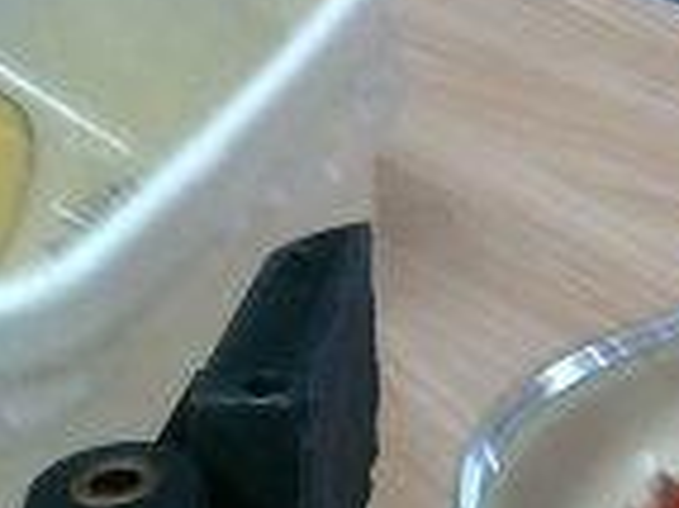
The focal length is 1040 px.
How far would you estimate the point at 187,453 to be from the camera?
2.86 inches

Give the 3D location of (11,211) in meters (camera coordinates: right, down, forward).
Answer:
(-0.114, -0.015, 0.383)

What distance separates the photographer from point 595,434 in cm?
19.6

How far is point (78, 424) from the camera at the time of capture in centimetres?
22.8

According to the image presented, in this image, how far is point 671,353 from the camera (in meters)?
0.20

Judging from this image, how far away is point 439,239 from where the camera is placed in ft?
1.32

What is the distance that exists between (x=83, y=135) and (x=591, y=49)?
0.776 ft

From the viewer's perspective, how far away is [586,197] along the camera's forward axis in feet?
1.35

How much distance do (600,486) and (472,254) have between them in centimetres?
20.2

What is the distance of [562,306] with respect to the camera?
37.3 centimetres

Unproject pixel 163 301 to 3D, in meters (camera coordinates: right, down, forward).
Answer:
(-0.036, 0.010, 0.225)

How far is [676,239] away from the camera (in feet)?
1.28

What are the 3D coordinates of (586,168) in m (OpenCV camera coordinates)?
(0.104, -0.036, 0.424)

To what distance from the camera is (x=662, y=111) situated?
446mm

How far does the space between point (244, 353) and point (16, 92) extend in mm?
318

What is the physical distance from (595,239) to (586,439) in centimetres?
21.0
